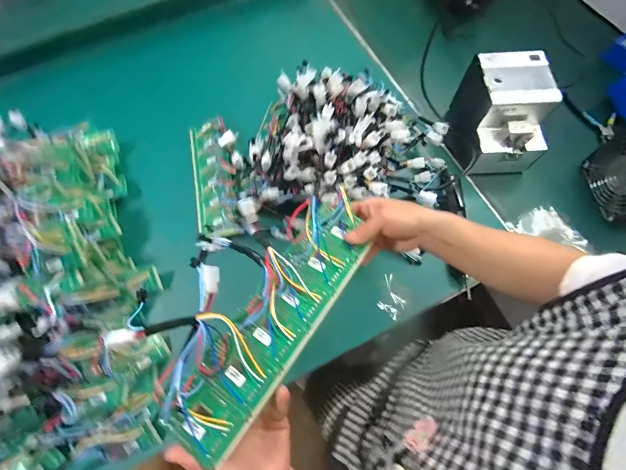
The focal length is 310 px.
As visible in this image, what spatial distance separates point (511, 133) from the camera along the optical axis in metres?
0.559

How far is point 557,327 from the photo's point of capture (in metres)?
0.266

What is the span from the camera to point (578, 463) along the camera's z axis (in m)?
0.172

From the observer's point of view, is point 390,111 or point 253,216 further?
point 390,111

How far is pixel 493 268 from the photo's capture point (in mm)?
356

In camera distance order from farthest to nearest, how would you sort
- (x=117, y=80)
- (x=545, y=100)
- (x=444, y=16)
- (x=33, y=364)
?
(x=444, y=16), (x=117, y=80), (x=545, y=100), (x=33, y=364)

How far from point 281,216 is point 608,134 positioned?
0.719m

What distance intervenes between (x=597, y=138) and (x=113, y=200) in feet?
3.385

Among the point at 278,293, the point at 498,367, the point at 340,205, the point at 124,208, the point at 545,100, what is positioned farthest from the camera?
the point at 124,208

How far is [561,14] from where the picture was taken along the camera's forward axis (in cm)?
77.9

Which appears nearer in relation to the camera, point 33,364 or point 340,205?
point 340,205

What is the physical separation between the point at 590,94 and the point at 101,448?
1.135 m

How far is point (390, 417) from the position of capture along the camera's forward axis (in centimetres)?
41.0

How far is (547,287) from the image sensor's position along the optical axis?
0.339 meters

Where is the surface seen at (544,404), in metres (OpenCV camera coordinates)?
(0.158, 0.116, 0.209)

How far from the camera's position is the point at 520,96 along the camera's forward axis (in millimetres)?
534

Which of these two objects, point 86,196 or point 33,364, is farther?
point 86,196

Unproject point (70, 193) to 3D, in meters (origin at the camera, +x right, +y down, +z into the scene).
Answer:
(-0.435, -0.076, 0.568)

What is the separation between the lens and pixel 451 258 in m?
0.373

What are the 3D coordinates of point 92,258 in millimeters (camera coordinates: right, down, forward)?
(-378, 40, 540)

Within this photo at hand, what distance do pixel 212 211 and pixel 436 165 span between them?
17.97 inches

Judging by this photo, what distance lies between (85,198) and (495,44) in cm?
102.7

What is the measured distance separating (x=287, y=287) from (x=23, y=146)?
569mm
